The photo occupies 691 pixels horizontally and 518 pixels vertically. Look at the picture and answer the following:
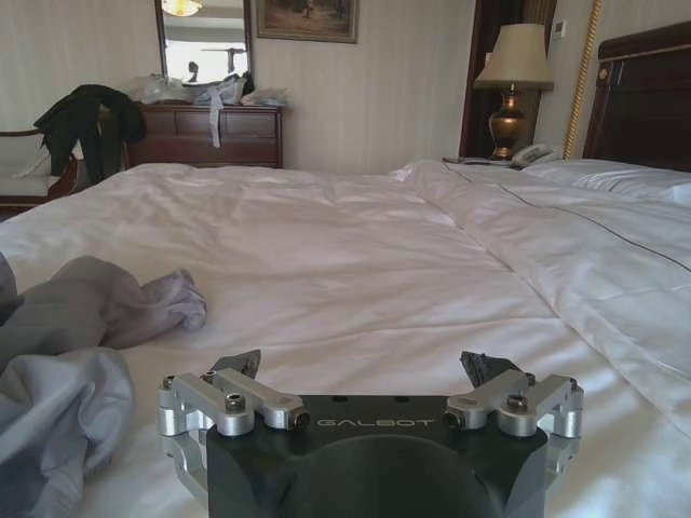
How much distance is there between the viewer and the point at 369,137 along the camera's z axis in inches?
146.92

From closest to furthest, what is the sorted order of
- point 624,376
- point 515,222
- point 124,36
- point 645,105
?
1. point 624,376
2. point 515,222
3. point 645,105
4. point 124,36

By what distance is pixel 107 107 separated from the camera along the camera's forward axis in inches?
111.24

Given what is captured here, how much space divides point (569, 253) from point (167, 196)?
102.9 centimetres

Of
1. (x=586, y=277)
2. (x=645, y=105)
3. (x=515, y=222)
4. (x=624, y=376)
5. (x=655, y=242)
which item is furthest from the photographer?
(x=645, y=105)

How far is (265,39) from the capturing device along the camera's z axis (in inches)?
133.11

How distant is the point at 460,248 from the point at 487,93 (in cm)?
324.3

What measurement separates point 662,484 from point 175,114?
3.320m

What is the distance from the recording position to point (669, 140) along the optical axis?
1622 millimetres

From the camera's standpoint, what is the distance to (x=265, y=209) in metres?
1.082

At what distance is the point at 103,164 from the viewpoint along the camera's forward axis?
2830mm

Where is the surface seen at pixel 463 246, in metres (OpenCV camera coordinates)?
(0.243, -0.030, 0.830)

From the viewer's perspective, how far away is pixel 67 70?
3297mm

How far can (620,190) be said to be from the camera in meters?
1.371

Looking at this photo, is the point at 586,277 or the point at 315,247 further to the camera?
the point at 315,247

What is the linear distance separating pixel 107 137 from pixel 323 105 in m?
1.694

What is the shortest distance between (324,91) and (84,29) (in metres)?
1.895

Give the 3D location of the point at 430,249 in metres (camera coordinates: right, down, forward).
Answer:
(0.170, -0.023, 0.797)

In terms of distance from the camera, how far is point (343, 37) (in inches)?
134.82

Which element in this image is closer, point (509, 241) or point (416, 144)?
point (509, 241)

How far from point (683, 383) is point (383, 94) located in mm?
3590

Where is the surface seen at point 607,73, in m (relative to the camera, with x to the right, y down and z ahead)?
(1.222, -0.861, 1.912)

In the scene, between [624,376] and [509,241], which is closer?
[624,376]
